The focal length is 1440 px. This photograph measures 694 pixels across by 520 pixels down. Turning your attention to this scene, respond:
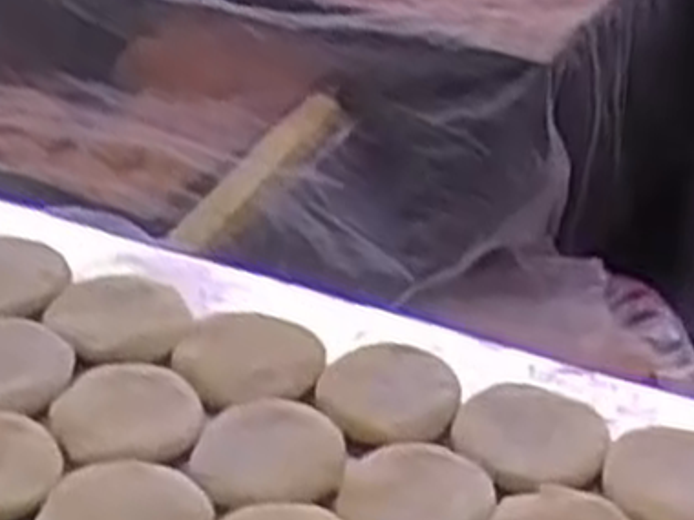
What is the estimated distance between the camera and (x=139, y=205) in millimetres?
1029

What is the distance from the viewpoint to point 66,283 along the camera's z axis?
918 mm

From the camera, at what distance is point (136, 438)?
0.811 m

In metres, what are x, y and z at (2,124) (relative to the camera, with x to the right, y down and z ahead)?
(-0.257, -0.101, 1.117)

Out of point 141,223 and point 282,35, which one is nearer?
point 141,223

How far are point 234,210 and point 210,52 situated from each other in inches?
7.86

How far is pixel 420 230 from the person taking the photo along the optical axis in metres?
1.081

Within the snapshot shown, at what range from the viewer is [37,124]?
3.670 feet

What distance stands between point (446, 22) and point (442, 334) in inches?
14.70

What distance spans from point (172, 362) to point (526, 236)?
1.357ft

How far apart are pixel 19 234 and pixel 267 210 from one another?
171mm

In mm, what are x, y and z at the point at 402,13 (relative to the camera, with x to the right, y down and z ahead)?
(45, -199, 1173)

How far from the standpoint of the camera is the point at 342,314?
913 millimetres

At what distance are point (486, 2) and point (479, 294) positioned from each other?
245 mm

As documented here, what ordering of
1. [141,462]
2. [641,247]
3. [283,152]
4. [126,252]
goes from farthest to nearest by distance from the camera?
[641,247] → [283,152] → [126,252] → [141,462]

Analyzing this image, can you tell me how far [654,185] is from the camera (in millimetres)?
1304

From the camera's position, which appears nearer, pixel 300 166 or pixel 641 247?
pixel 300 166

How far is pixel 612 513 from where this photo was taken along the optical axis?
0.756 meters

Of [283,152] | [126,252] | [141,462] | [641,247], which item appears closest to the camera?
[141,462]

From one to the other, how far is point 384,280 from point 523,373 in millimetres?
198

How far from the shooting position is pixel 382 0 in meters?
1.202

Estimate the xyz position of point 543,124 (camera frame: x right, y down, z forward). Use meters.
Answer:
(0.156, -0.108, 1.142)

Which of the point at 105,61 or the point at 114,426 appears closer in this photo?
the point at 114,426
